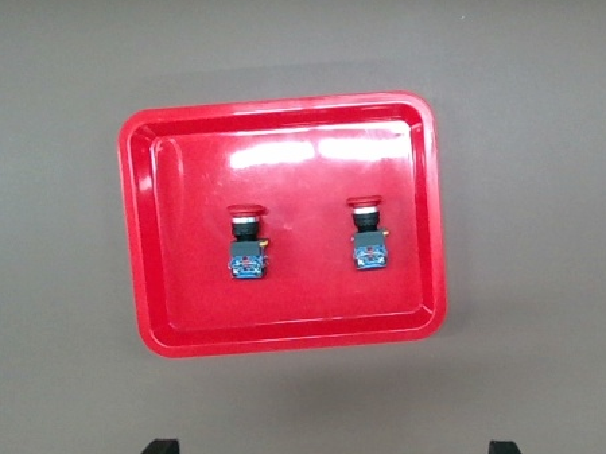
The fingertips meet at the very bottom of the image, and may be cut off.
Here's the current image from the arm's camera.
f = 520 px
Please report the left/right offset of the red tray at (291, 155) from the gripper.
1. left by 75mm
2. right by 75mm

1

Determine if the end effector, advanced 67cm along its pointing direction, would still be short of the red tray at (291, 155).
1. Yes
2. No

2

